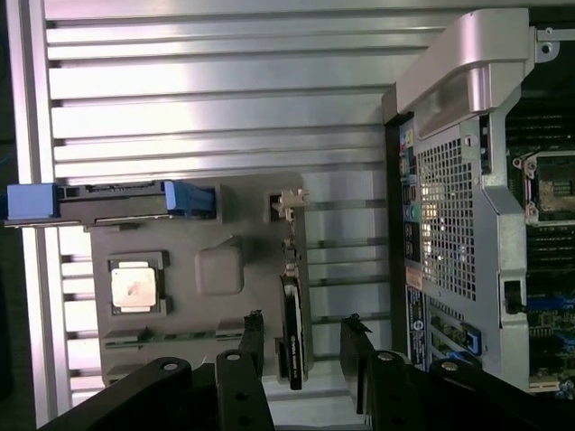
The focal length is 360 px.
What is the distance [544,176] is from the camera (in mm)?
356

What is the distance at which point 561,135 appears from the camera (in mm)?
356

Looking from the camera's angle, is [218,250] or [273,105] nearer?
[218,250]

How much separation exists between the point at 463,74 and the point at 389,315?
0.819 ft

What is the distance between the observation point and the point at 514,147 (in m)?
0.356

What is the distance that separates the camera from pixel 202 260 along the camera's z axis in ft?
0.729

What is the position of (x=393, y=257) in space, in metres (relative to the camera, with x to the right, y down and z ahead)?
(0.106, 0.043, 0.357)

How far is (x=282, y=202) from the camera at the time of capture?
245mm

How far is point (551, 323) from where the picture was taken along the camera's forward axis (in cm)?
36.0

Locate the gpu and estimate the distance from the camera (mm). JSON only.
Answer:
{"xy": [293, 324], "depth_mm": 289}

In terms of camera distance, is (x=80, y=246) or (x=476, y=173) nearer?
(x=476, y=173)

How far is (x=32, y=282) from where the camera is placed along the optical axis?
358 millimetres

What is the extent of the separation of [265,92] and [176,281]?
0.214 metres

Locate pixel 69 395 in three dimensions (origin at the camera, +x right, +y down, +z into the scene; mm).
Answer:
(-225, 186, 362)

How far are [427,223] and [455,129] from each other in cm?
8.7

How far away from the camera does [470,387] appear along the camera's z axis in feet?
0.286

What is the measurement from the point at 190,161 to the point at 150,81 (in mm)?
91

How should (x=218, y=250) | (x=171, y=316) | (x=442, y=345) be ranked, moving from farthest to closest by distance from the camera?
(x=171, y=316) → (x=442, y=345) → (x=218, y=250)
